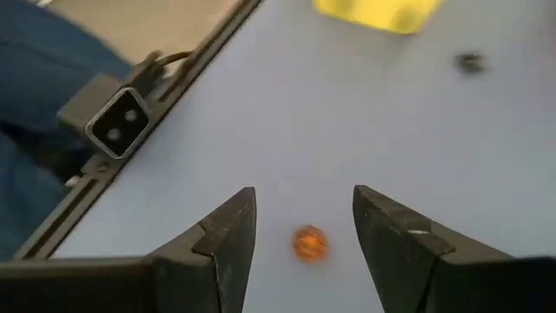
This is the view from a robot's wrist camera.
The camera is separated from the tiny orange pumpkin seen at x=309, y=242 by 200 millimeters.
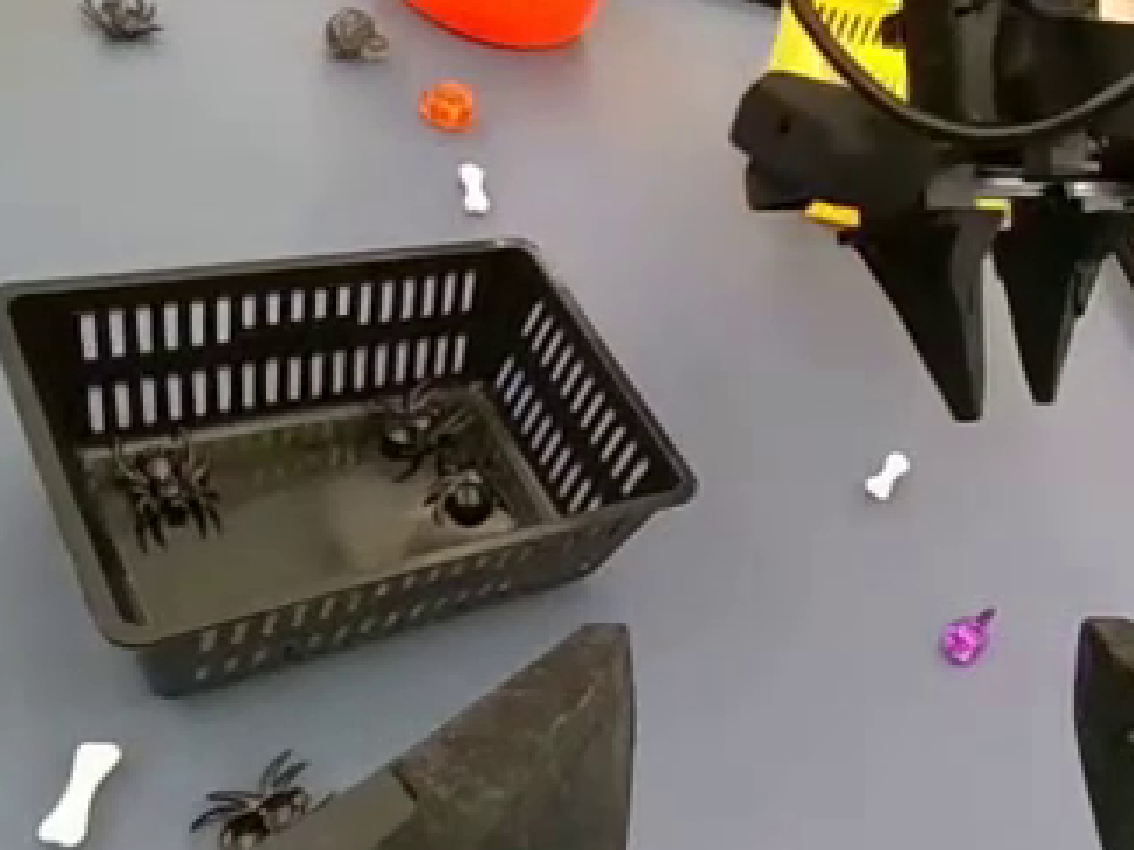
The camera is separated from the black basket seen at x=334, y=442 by 354 millimeters.
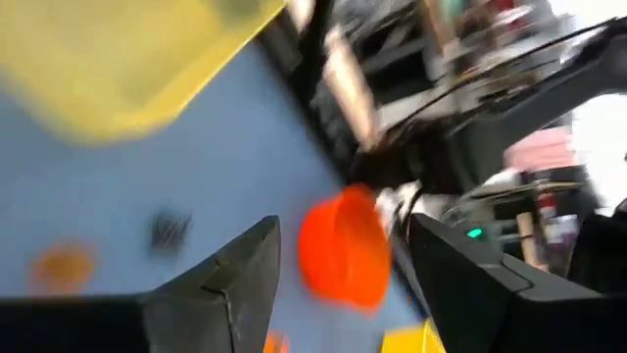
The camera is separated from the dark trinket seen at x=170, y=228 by 201 millimeters.
